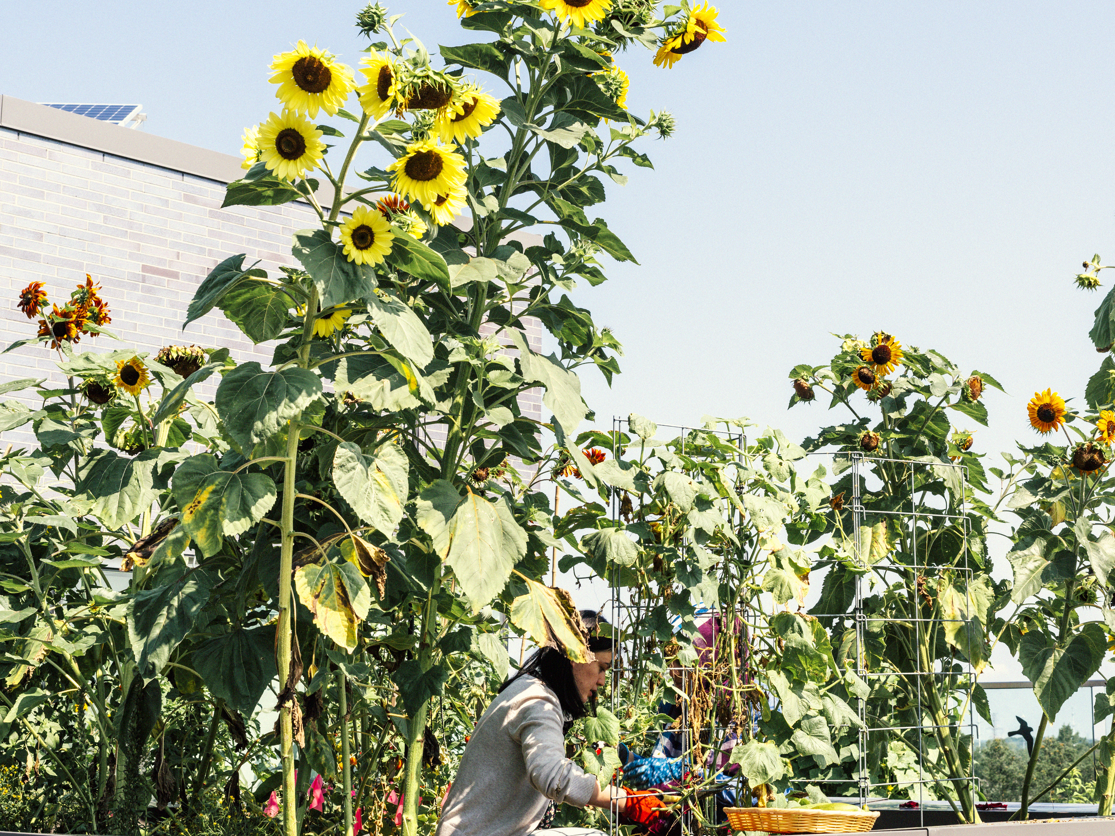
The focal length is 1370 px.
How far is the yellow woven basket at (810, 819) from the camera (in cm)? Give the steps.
Endpoints: (727, 818), (877, 818)
Actual span ≈ 37.8 cm
Span in the image = 877 - 727 = 150 px
Distance = focal length · actual span / span in the image = 1370 · 37.8 / 150 = 345.2 cm
